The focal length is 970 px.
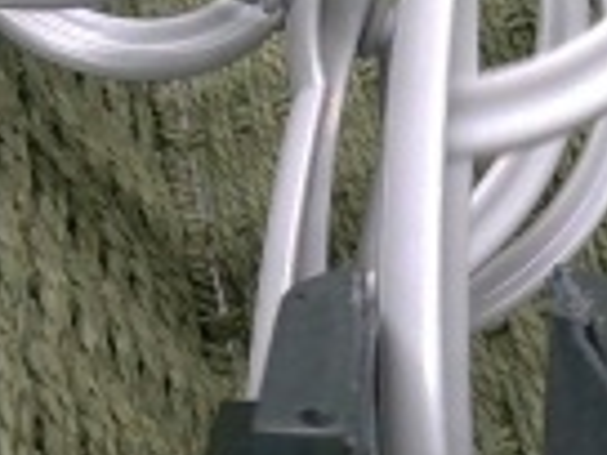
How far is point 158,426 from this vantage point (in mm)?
178

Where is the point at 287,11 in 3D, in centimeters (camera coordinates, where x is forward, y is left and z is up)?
(17.0, 0.2, 3.7)

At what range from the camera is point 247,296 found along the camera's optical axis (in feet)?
0.75

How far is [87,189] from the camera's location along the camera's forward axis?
0.611 feet

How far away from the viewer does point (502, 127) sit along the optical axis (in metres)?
0.10

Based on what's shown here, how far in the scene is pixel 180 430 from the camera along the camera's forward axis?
0.624 feet

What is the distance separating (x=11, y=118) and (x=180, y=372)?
65 mm

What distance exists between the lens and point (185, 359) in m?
0.21

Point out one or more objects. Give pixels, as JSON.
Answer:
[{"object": "pale hangers", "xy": [461, 91]}]

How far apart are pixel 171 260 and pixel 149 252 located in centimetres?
1.2

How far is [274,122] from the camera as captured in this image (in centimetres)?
24.7

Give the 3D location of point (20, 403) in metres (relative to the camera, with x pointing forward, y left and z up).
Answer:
(0.132, 0.038, -0.024)

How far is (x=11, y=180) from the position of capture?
0.15 metres
